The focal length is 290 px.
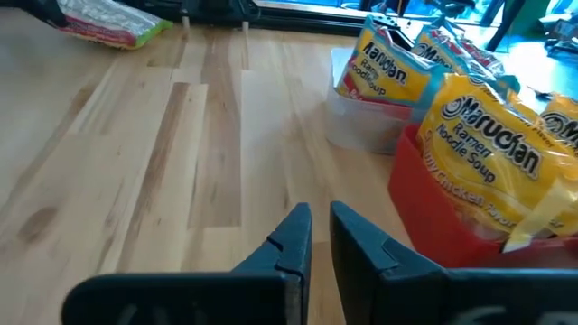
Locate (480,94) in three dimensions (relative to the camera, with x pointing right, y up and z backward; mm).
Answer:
(139, 52, -216)

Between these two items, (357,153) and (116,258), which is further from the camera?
(357,153)

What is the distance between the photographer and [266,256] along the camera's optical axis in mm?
65

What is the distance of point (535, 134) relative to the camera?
0.177 meters

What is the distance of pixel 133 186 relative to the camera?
0.258 metres

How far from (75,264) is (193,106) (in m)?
0.209

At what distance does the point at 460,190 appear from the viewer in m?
0.210

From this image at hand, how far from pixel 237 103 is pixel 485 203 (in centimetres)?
28.9

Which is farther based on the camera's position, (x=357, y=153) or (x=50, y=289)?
(x=357, y=153)

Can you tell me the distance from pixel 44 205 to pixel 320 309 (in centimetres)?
23.2

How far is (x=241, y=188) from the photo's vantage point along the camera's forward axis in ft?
0.900

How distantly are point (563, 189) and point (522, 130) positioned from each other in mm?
43

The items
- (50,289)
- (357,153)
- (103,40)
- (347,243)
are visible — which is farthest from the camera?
(103,40)

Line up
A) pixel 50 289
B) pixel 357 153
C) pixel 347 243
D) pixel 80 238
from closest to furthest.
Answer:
pixel 347 243 < pixel 50 289 < pixel 80 238 < pixel 357 153

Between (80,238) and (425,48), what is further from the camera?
(425,48)

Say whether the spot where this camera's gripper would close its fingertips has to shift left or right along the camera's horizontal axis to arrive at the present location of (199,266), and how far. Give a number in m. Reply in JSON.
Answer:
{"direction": "left", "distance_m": 0.081}

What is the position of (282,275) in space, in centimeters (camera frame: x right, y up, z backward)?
(-0.2, -1.4, -3.7)

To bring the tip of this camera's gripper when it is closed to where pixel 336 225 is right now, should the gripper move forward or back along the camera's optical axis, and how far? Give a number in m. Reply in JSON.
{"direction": "back", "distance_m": 0.020}

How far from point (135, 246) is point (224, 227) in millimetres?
67

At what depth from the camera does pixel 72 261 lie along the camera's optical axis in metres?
0.204

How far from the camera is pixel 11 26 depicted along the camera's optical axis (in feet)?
1.440

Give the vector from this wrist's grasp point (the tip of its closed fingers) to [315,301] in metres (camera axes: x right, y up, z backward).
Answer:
(0.004, -0.080, -0.099)

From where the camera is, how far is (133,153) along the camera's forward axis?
0.943 ft

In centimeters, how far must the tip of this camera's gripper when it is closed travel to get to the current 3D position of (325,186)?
18.3

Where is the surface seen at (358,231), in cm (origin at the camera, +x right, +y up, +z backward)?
(1.7, -1.8, -7.9)

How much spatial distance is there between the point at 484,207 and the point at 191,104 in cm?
32.1

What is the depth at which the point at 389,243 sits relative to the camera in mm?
72
